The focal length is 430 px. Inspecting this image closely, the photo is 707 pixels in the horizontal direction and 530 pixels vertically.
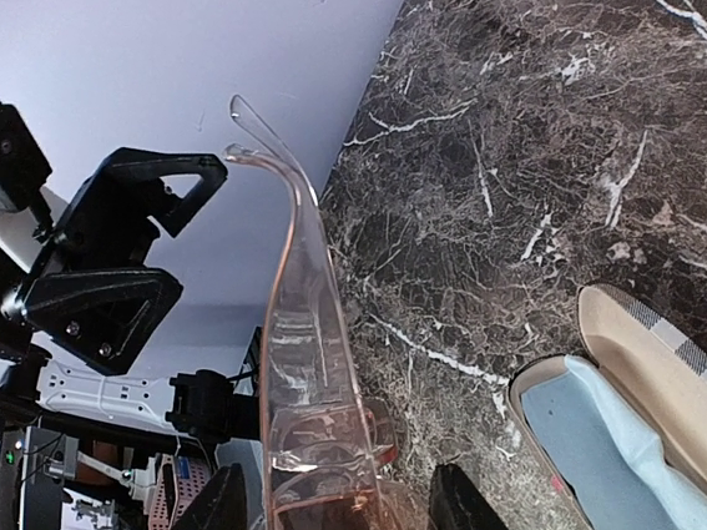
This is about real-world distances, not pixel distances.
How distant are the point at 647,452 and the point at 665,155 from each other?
0.17 metres

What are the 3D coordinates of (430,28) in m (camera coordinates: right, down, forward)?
(0.105, -0.315, 0.505)

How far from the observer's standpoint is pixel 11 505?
0.66 metres

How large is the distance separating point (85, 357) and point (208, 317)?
550 millimetres

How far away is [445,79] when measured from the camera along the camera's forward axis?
44.8 cm

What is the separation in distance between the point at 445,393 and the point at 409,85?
0.38m

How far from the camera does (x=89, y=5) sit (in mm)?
472

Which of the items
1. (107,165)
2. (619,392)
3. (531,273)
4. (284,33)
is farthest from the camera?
(284,33)

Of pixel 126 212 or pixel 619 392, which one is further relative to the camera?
pixel 126 212

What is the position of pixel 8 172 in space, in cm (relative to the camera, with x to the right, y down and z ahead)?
(-16.8, -4.6, 15.8)

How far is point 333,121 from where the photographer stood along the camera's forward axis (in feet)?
2.20

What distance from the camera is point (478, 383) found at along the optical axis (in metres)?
0.30

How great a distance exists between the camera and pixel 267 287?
28.77 inches

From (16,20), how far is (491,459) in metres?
0.80

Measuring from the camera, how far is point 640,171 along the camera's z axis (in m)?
0.23

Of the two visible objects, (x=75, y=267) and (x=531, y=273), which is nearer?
(x=75, y=267)

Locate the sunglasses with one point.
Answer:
(312, 332)

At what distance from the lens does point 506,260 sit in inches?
12.23
